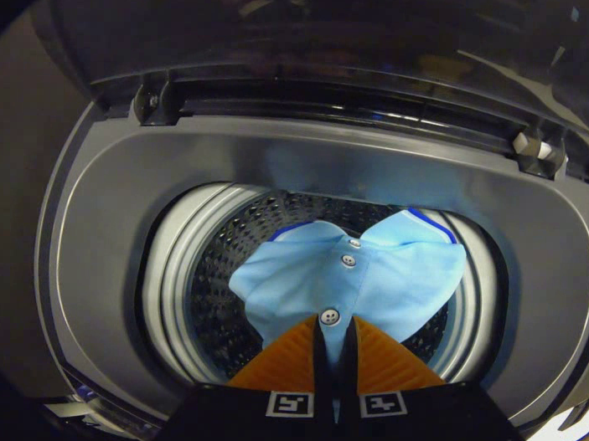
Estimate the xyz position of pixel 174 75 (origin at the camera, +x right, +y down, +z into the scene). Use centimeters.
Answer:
(-7.7, -9.8, 13.2)

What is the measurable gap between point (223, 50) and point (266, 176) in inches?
3.59

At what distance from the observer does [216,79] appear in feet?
0.44

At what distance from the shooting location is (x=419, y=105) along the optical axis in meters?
0.12

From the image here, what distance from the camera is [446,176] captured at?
0.13m

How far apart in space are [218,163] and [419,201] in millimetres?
128

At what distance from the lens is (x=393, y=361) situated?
0.09 meters

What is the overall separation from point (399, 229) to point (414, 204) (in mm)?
21

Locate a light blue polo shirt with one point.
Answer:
[349,273]

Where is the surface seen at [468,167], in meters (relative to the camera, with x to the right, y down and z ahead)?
(0.088, -0.031, 0.118)

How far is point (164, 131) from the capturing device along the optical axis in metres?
0.15

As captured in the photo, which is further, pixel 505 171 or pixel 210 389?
pixel 505 171

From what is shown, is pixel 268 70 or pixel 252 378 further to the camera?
pixel 268 70

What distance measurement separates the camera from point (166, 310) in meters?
0.19

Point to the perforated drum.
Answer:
(214,270)

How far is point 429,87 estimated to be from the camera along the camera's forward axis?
107 mm

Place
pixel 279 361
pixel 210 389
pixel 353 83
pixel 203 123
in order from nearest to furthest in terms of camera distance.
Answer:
pixel 210 389 → pixel 279 361 → pixel 353 83 → pixel 203 123

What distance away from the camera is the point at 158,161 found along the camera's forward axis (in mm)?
168
